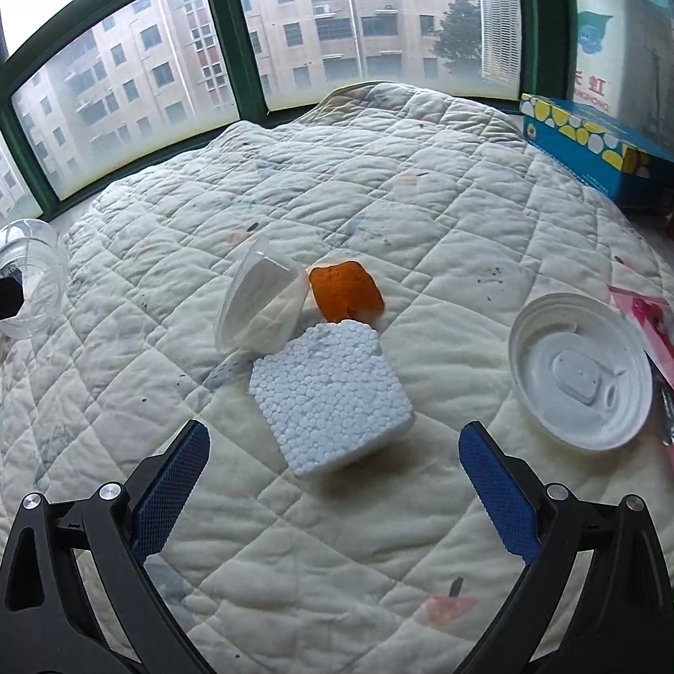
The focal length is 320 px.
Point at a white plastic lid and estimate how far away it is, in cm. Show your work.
Position in the image: (263, 303)
Endpoints: (246, 348), (281, 254)
Size in the image = sqrt((281 - 246)^2 + (348 - 254)^2) = 100 px
Real size ≈ 5.2 cm
Distance = focal length * real size / size in the image = 320 * 5.2 / 100 = 16.6 cm
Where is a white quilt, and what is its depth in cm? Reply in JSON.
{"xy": [278, 572], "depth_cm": 11.0}
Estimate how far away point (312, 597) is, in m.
0.101
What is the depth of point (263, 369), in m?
0.151
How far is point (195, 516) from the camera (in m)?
0.131
